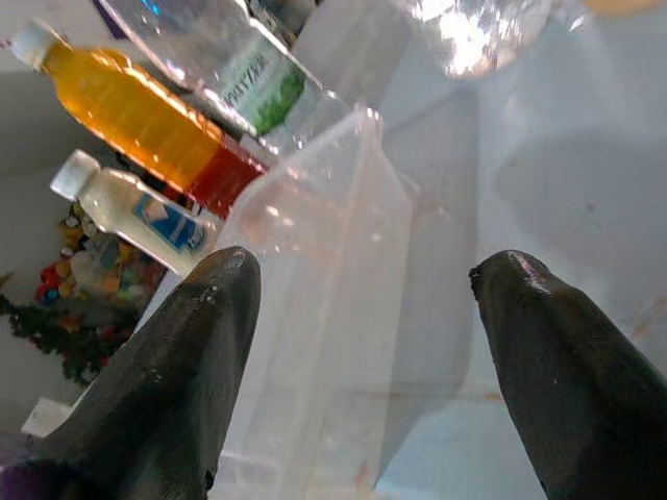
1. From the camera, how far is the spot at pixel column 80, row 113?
Measured from the camera, the spot at pixel column 80, row 113 is 298 mm away.
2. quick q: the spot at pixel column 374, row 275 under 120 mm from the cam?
No.
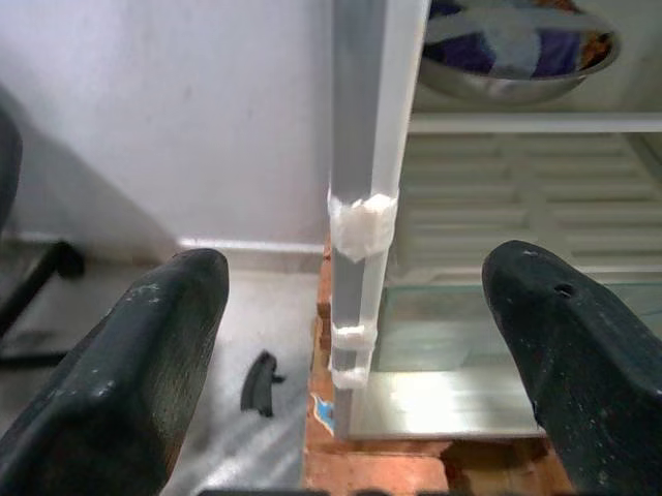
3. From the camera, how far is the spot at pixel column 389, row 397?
Measured from the camera, the spot at pixel column 389, row 397 is 531 mm away.
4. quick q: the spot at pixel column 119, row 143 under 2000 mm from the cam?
Yes.
